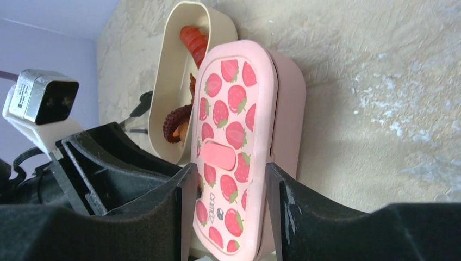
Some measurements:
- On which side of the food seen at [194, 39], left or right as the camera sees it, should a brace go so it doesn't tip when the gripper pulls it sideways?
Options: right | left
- right
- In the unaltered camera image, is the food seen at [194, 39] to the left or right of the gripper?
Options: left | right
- left
